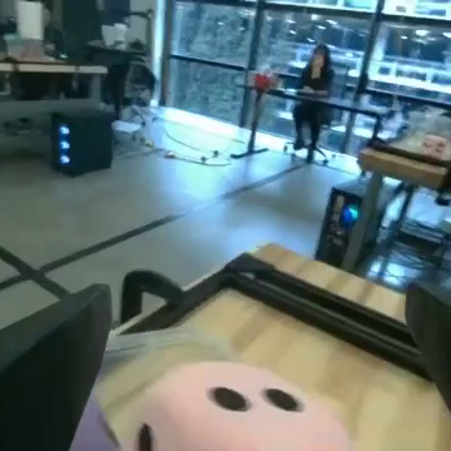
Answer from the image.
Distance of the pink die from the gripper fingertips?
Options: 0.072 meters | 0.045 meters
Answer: 0.072 meters
